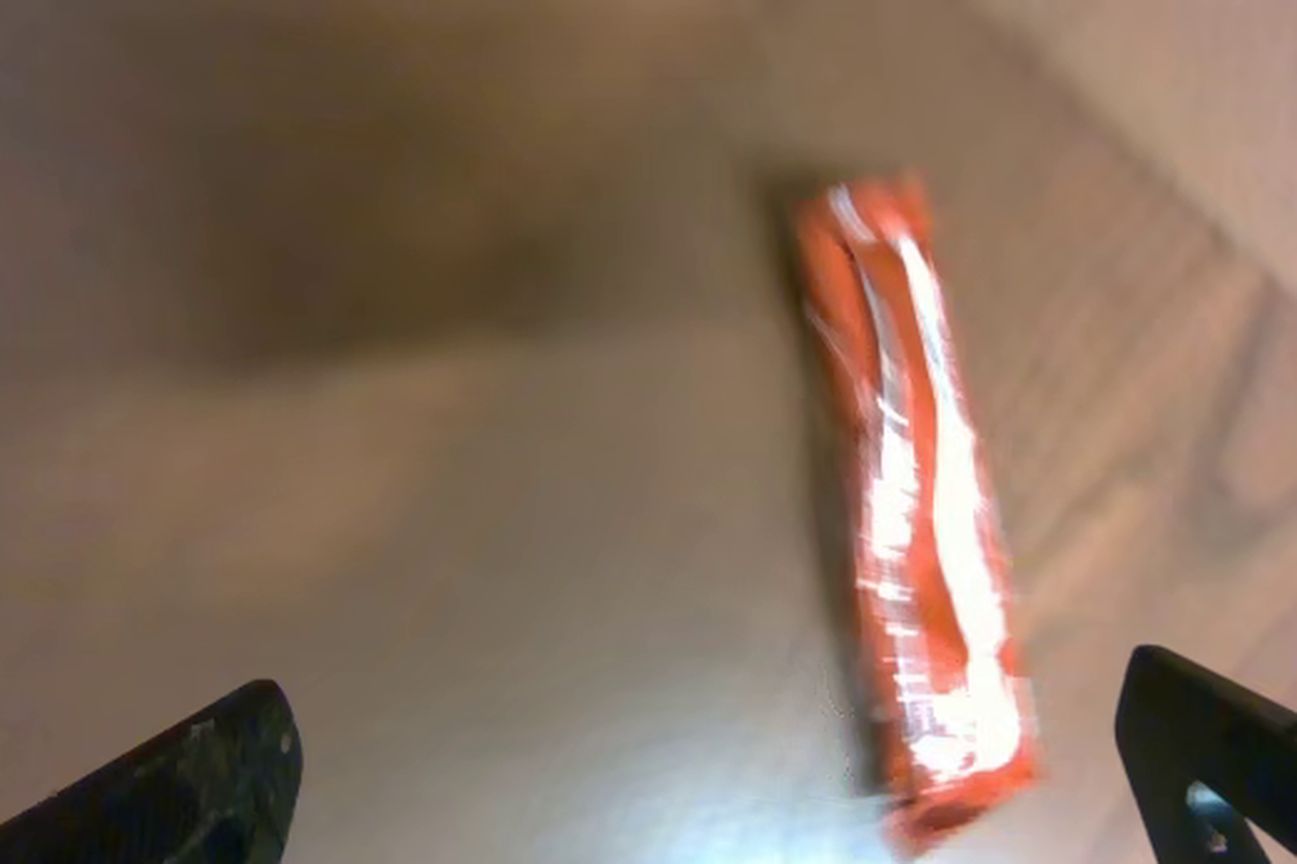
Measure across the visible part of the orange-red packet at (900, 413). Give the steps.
Physical span ≈ 17.6 cm
Edge pixels: (863, 181), (966, 823)
Apparent span = √((966 − 863)² + (823 − 181)²) = 650 px
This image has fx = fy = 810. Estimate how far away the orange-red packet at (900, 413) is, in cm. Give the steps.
Depth = focal length × physical span ÷ apparent span = 810 × 17.6 ÷ 650 = 21.9 cm
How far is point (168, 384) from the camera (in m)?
0.186
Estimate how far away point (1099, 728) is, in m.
0.239
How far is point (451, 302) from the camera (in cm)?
20.4
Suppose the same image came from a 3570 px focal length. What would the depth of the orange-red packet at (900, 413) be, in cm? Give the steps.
Depth = focal length × physical span ÷ apparent span = 3570 × 17.6 ÷ 650 = 96.7 cm
